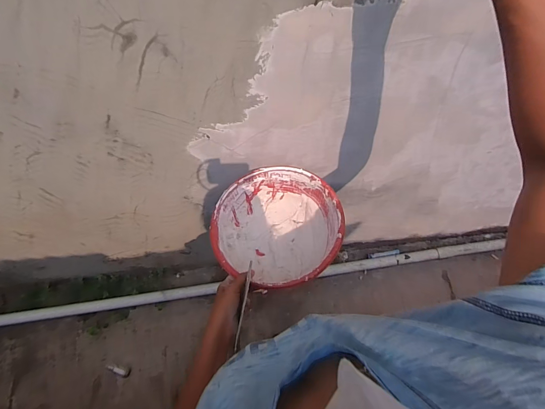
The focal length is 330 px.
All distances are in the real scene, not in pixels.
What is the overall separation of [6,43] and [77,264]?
1.21 m

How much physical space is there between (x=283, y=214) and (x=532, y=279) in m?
0.54

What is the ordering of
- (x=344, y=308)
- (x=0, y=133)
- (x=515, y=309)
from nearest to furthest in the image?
(x=515, y=309)
(x=0, y=133)
(x=344, y=308)

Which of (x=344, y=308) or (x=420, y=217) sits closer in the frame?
(x=420, y=217)

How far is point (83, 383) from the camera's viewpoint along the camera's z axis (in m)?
1.54

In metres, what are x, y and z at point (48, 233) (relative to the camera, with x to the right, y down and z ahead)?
(-0.706, 0.092, 1.032)

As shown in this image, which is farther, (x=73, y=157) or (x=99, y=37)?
(x=73, y=157)

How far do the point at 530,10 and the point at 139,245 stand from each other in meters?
1.22

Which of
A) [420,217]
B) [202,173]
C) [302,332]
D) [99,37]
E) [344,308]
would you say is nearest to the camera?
[302,332]

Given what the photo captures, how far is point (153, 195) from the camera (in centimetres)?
87.8

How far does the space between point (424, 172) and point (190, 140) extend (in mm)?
649

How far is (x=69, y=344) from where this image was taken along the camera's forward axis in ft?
5.06

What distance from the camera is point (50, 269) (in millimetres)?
1401

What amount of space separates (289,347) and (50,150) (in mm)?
616

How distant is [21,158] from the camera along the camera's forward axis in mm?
675

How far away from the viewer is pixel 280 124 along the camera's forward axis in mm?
677

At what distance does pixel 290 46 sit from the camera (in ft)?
1.66

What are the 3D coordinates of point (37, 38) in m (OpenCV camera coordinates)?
(-0.325, -0.229, 0.452)

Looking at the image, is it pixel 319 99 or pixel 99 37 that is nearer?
pixel 99 37

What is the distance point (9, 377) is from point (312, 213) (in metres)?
1.74

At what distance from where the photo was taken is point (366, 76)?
22.55 inches

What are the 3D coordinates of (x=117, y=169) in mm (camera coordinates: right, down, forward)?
(-357, -81, 754)

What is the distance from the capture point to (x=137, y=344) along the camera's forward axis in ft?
4.93
